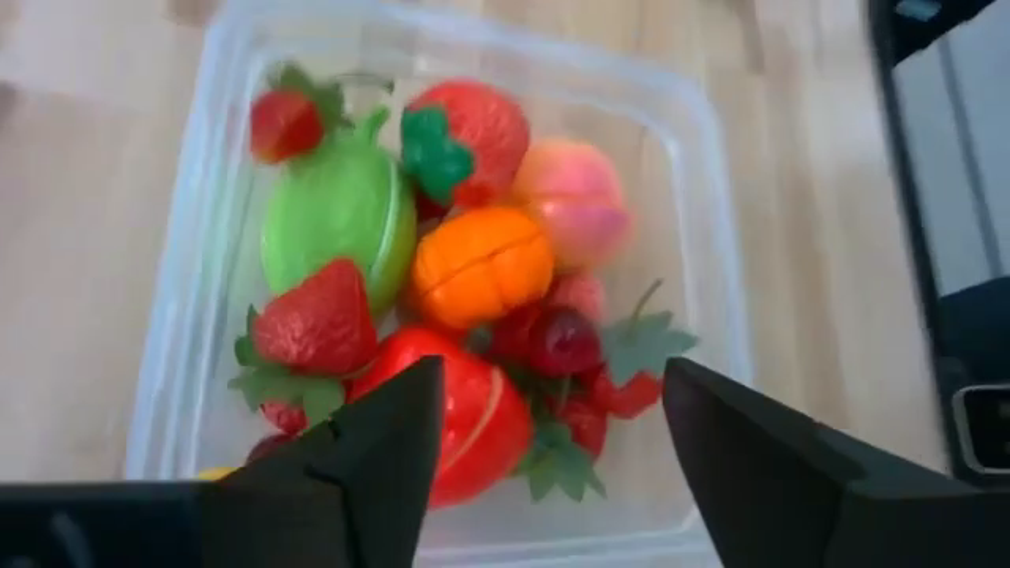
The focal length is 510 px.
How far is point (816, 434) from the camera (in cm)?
7.0
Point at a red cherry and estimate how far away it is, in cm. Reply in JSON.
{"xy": [565, 352], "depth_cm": 17.0}
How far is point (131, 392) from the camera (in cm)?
16.9
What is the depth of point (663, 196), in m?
0.262
